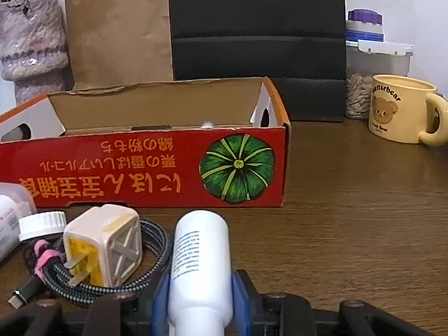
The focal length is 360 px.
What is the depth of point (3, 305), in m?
0.208
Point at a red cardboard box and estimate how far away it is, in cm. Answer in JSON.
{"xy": [136, 144], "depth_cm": 28.2}
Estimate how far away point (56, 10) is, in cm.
55.9
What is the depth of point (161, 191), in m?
0.303
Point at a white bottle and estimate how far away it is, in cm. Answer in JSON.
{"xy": [200, 308], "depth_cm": 11.6}
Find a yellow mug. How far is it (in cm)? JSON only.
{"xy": [405, 103], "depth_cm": 40.2}
